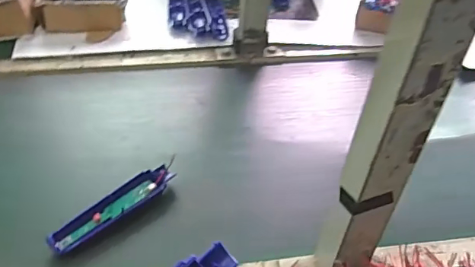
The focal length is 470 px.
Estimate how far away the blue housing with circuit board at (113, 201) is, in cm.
57.0
